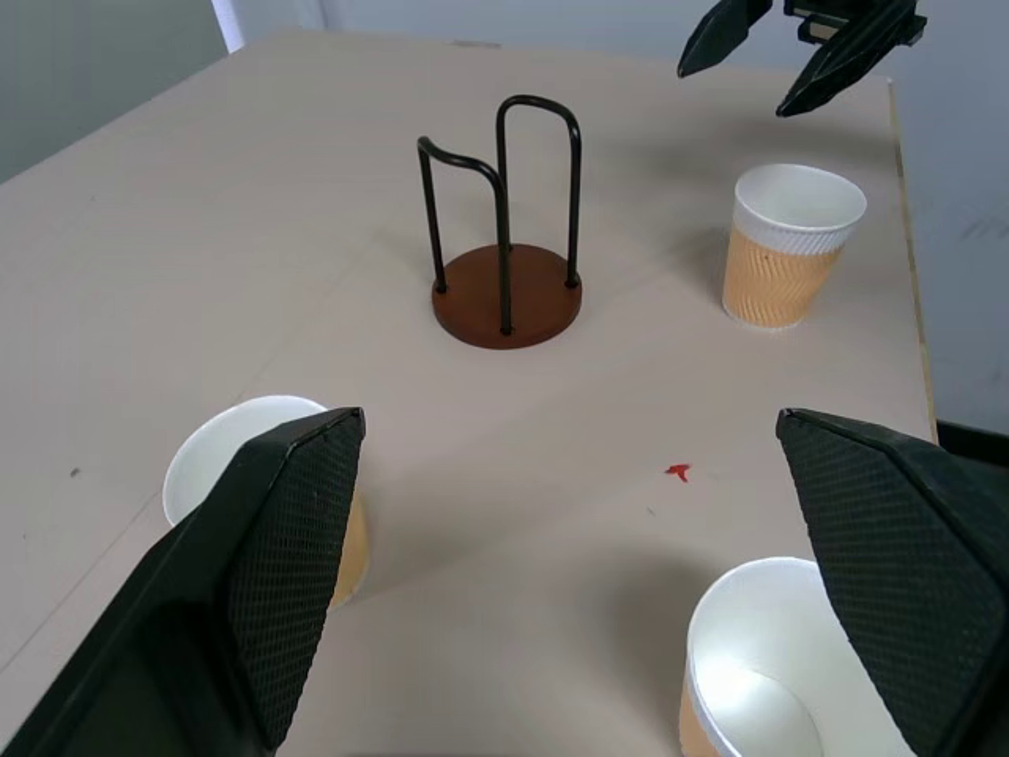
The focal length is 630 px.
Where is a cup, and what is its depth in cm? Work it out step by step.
Location: (796, 213)
Opposite edges: (785, 327), (804, 166)
Apparent size = √((804 − 785)² + (327 − 166)²) = 162 px
Real size ≈ 9.9 cm
Distance from the camera = focal length × real size / apparent size = 630 × 9.9 / 162 = 38.5 cm
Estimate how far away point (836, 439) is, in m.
0.09
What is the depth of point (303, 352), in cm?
41.0
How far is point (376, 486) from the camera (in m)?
0.34
